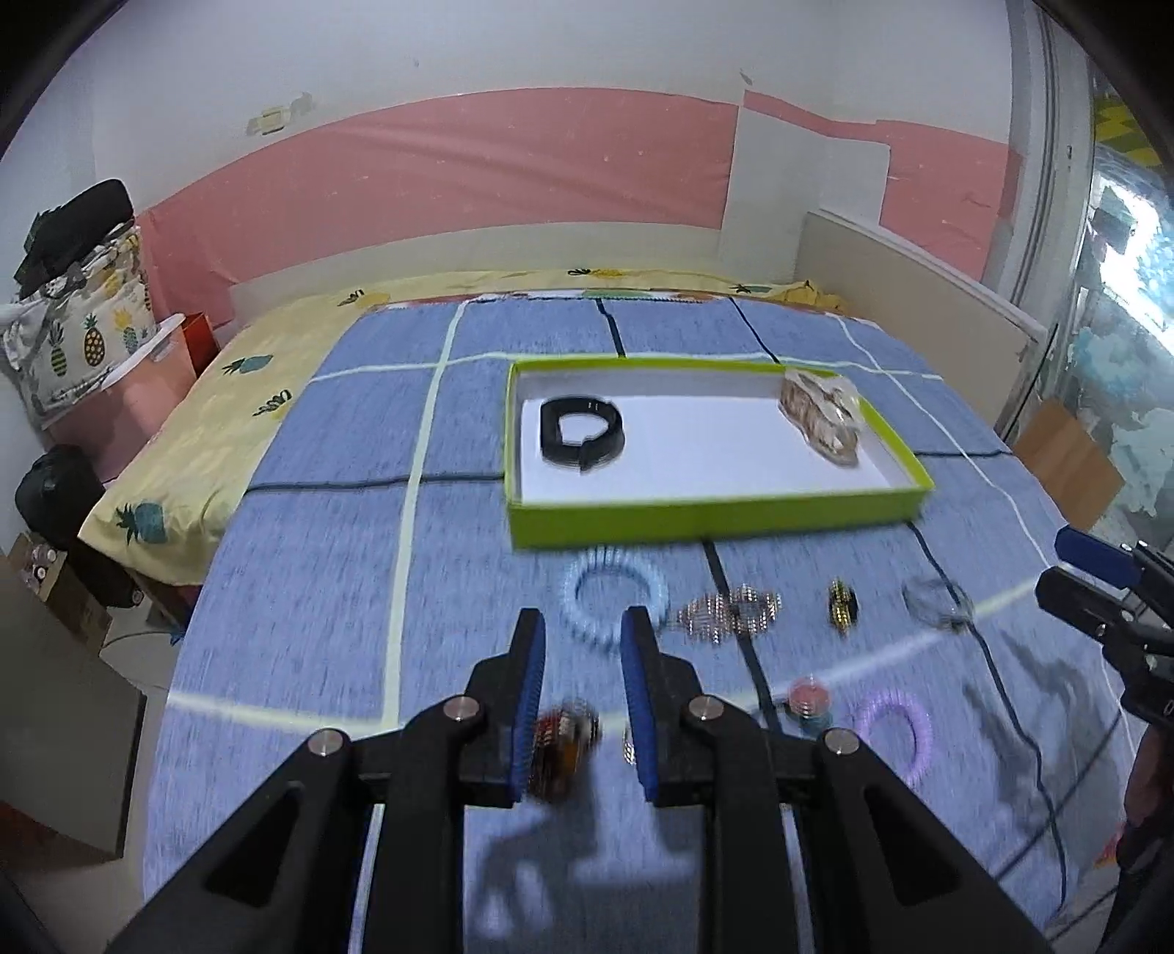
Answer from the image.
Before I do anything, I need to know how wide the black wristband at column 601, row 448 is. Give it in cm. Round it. Maybe 5 centimetres.
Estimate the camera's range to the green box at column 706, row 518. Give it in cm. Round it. The green box at column 706, row 518 sits about 22 centimetres away.
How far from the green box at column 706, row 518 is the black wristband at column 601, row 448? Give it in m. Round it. Best guess: 0.08 metres.
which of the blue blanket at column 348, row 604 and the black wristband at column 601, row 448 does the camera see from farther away The black wristband is further.
